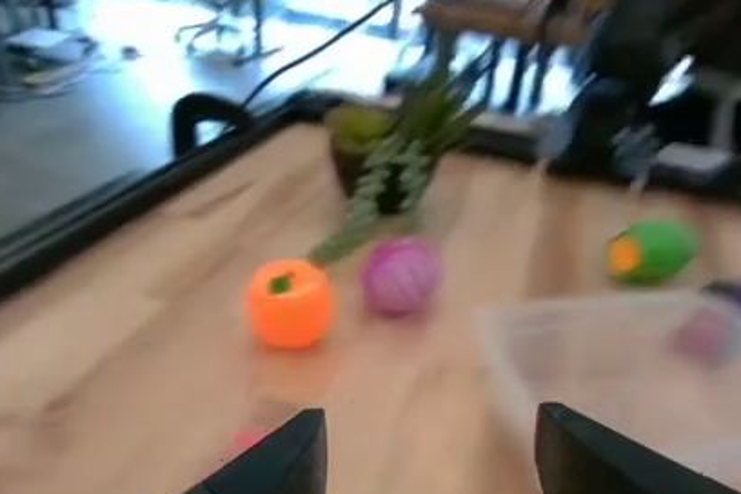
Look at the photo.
**Would 'it's to the left of the striped ball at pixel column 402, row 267' be a correct hint for locating the toy orange at pixel column 289, row 289 in this photo?**
Yes

**Splitting the picture with one vertical line so the striped ball and the toy orange at pixel column 289, row 289 land on different sides, which side gets the striped ball: right or left?**
Right

